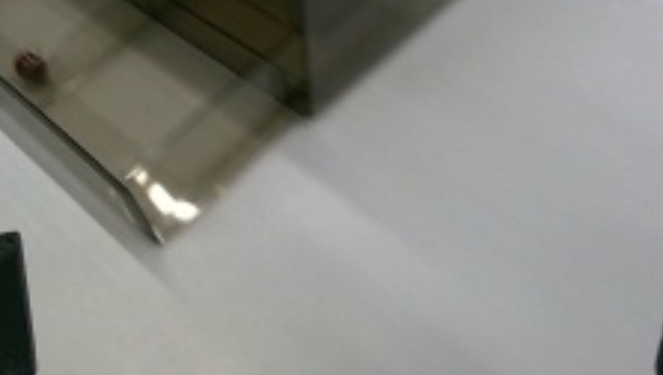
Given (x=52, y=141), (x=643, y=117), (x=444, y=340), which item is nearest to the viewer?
(x=444, y=340)

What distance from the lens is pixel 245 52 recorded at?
0.730 feet

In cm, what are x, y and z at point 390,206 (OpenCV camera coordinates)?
(1.8, 0.6, 20.3)

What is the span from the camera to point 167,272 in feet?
0.627

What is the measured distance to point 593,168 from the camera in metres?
0.210

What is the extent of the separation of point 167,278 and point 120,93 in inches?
3.20

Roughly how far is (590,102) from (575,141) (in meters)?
0.019

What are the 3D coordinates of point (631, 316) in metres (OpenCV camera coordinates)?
(0.081, 0.035, 0.180)

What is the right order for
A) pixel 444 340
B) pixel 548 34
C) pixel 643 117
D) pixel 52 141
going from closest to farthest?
pixel 444 340 → pixel 52 141 → pixel 643 117 → pixel 548 34

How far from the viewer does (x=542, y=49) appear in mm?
242

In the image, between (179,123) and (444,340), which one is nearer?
(444,340)

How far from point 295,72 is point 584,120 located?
97mm

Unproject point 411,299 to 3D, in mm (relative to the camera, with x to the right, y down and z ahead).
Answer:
(22, 32, 184)

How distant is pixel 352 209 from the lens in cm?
20.3

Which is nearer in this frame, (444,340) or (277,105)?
(444,340)

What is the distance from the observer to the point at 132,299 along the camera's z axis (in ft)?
0.610

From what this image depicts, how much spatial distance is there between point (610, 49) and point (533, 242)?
9.0cm

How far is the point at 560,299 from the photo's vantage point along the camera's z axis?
0.184m

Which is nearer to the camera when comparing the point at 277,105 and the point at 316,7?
the point at 316,7

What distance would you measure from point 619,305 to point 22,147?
198 mm

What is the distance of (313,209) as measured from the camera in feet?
0.667

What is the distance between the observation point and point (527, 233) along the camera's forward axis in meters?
0.197

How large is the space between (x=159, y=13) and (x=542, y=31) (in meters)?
0.146
